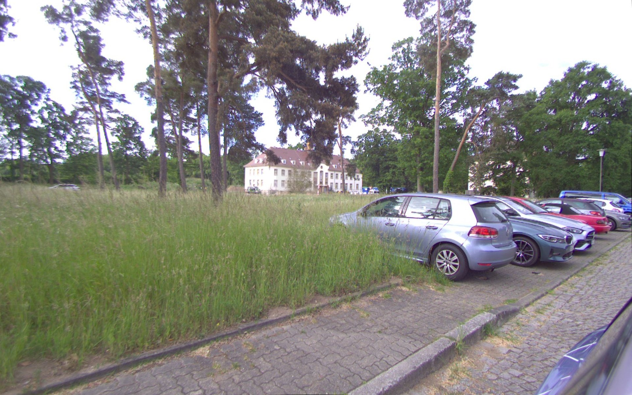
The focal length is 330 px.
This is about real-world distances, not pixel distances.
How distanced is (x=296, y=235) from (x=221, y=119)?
4.94m

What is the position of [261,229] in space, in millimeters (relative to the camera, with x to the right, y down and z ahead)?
(-711, 491, 4640)

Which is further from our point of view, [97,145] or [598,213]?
[97,145]

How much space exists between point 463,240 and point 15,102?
10124 centimetres

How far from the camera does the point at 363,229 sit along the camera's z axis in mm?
5351

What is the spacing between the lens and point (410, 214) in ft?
21.0

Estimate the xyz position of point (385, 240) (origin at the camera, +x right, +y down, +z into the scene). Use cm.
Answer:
(131, 80, 582)

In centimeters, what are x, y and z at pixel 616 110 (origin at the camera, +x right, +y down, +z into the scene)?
(5872, -1554, 6301)

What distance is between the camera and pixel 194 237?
14.5 feet

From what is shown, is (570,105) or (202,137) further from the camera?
(570,105)

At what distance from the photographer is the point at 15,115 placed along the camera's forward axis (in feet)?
243

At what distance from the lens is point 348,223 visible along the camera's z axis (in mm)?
6098

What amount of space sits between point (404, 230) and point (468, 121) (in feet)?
174

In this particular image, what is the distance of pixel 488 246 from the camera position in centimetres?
534

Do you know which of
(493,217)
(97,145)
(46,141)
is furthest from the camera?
(46,141)

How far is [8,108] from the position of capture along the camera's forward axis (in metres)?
70.9

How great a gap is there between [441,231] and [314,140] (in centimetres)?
574

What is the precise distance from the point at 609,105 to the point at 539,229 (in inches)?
2907

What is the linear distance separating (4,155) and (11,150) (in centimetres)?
184

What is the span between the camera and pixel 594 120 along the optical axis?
57.5m

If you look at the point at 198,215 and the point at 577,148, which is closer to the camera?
the point at 198,215

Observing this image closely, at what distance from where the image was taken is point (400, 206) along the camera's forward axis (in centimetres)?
650

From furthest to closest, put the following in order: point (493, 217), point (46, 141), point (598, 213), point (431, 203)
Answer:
point (46, 141) → point (598, 213) → point (431, 203) → point (493, 217)
